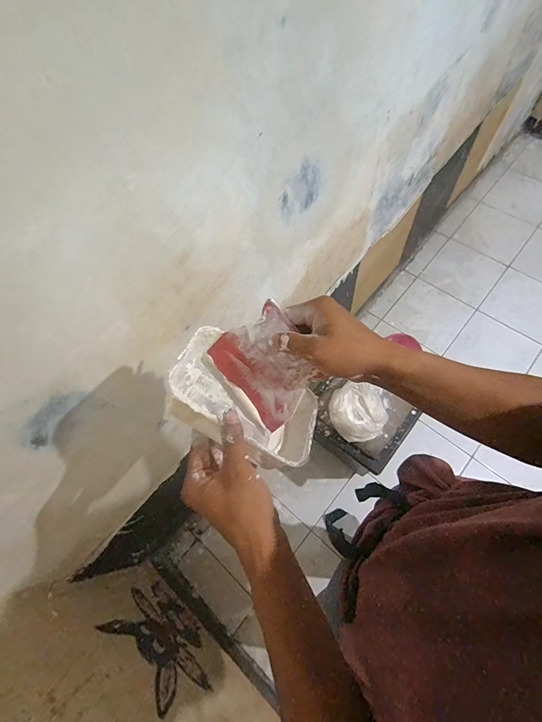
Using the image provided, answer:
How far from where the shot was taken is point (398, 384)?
0.34 meters

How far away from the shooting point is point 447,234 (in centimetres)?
161.5

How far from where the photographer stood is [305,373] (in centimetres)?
36.9

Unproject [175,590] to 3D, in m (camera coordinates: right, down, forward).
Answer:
(-0.308, 0.737, 1.115)

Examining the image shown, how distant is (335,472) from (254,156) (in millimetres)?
1102

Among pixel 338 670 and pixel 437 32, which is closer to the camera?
pixel 338 670

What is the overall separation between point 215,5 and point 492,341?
1.56 m

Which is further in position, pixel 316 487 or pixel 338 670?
pixel 316 487

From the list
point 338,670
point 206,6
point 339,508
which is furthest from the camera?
point 339,508

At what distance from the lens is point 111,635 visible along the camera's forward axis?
29.95 inches

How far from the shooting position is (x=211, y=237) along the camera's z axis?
20.19 inches

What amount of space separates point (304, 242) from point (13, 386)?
586mm

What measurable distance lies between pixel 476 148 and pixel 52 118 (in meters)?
1.66

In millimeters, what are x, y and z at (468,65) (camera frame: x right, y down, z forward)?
(478, -715, 840)

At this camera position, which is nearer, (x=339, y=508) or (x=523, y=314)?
(x=339, y=508)

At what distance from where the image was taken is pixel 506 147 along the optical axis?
1627 millimetres

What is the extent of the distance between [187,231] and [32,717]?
28.65 inches

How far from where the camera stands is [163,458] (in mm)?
794

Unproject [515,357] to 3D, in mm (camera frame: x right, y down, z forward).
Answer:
(1028, -13, 1461)

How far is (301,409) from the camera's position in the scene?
16.97 inches

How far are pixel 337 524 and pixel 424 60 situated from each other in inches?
51.06

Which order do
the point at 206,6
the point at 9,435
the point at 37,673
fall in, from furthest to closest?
the point at 37,673
the point at 9,435
the point at 206,6

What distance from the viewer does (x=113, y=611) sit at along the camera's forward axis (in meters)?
0.83
